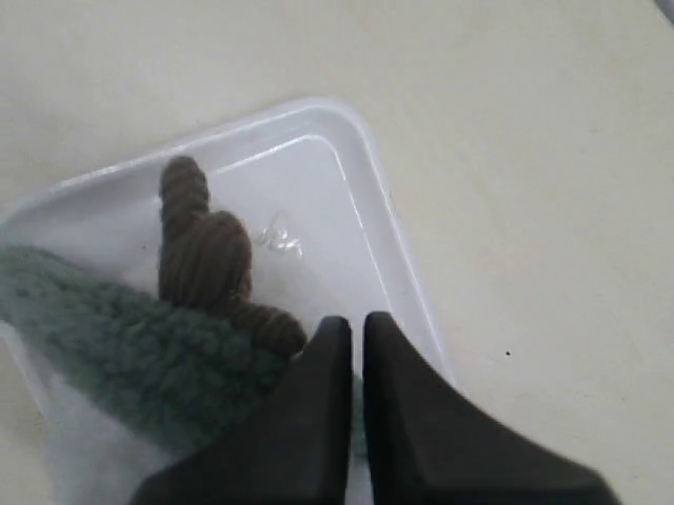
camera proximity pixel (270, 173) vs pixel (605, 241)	Pixel (270, 173).
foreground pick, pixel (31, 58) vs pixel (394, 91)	Pixel (31, 58).
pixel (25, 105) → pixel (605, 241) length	32.8cm.
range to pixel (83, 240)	24.8cm.
